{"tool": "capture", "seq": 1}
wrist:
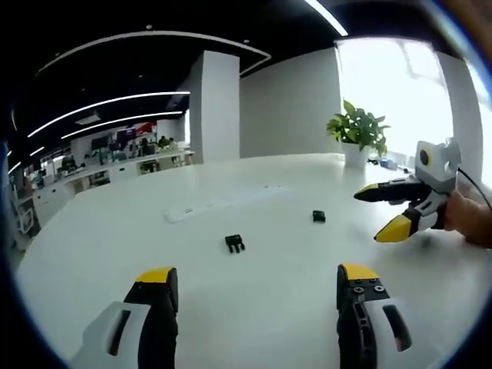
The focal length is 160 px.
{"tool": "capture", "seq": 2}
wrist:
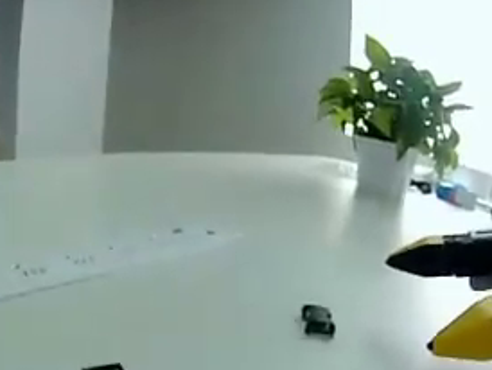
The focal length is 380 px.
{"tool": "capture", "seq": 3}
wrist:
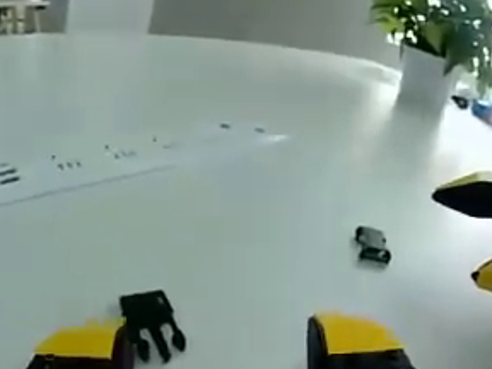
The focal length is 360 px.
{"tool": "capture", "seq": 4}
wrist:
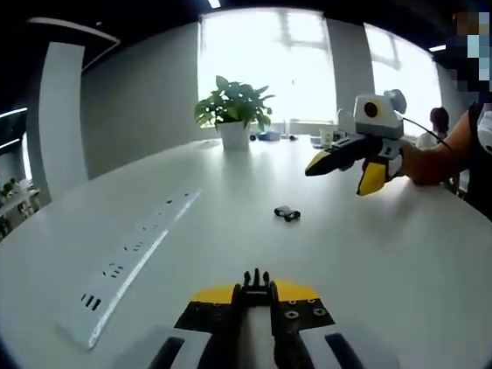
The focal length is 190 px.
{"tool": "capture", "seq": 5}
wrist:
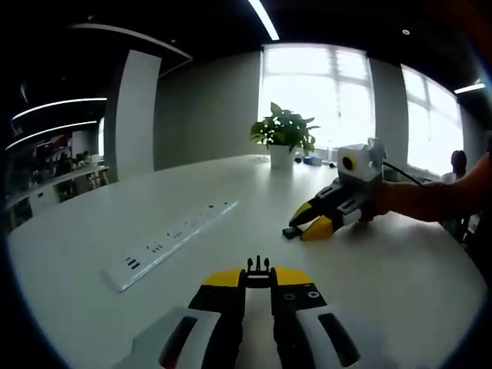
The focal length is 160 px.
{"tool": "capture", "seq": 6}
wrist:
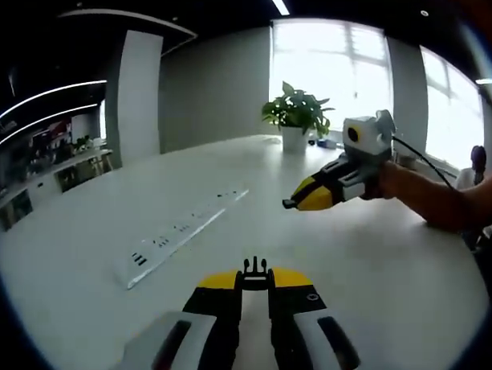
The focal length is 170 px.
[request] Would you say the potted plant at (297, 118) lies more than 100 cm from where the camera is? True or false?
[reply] false
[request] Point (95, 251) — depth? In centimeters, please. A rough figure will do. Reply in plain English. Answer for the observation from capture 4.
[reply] Approximately 16 cm.
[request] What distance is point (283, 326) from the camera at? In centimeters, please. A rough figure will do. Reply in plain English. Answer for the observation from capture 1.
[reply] 9 cm, roughly.
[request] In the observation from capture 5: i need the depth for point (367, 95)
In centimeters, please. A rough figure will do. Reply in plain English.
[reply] Estimated at 159 cm.
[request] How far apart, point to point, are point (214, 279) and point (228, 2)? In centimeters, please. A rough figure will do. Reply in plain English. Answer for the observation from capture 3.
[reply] Roughly 277 cm in a straight line.
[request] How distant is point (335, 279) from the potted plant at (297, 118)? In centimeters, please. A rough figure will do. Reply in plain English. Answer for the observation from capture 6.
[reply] The distance is about 71 cm.
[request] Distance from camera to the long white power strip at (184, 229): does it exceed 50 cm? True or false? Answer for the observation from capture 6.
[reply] false
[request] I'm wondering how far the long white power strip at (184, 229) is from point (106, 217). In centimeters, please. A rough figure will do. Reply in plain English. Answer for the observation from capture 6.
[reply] I get 19 cm.
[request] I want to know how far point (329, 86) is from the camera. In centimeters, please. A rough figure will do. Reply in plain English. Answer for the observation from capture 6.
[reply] About 176 cm from the camera.
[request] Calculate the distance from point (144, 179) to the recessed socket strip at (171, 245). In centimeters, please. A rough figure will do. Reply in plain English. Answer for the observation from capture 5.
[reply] They're about 52 cm apart.
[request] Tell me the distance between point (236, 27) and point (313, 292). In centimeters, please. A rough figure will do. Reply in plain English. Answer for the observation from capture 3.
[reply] My estimate is 269 cm.
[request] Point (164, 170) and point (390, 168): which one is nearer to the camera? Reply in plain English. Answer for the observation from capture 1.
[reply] Point (164, 170) sits closer.
